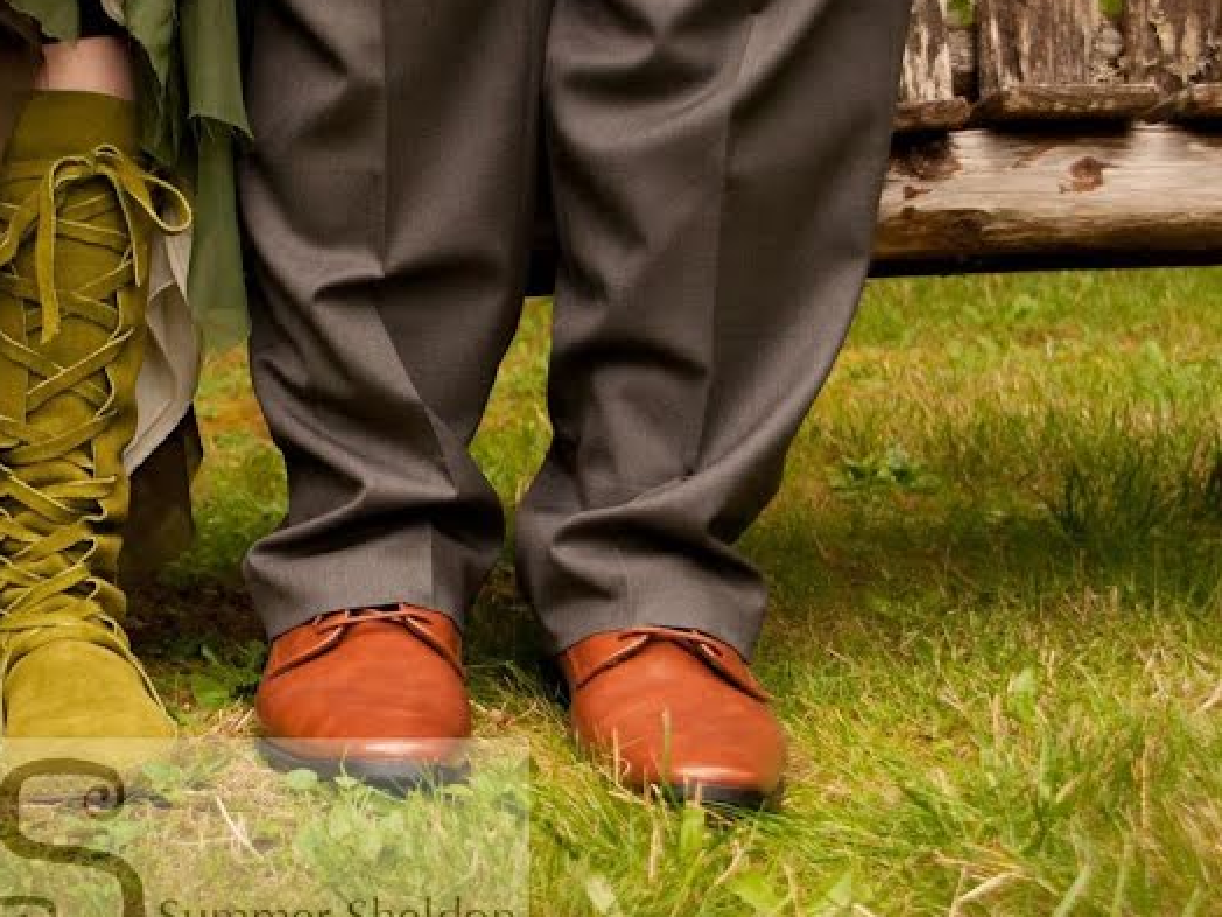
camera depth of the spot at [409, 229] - 183 centimeters
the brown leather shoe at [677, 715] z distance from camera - 173 centimeters
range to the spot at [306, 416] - 186 centimeters
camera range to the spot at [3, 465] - 185 centimeters
